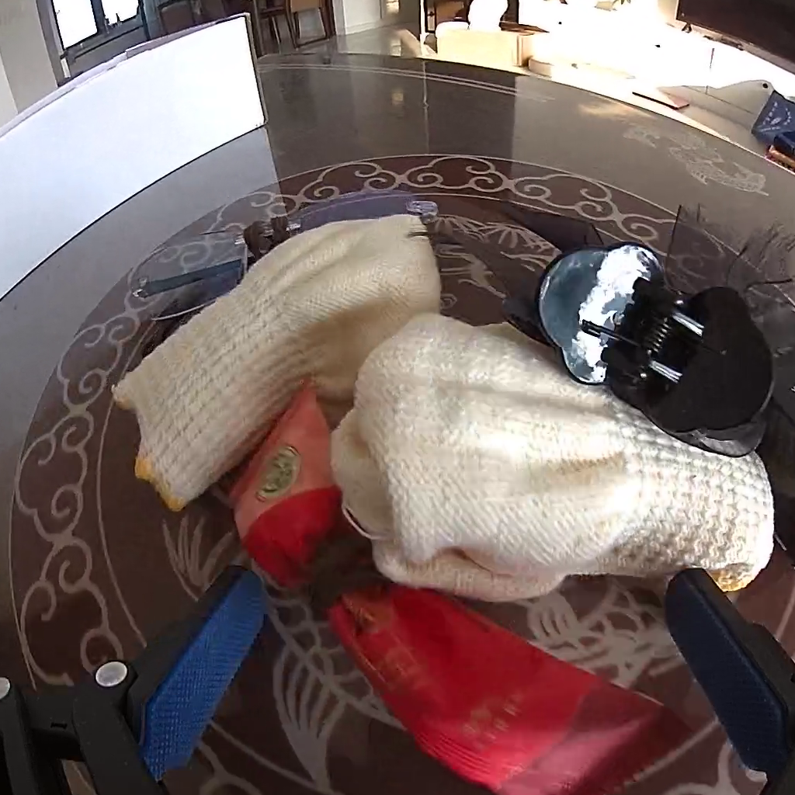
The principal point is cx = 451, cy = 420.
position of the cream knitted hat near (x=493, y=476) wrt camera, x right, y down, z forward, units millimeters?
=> (5, 7, 74)
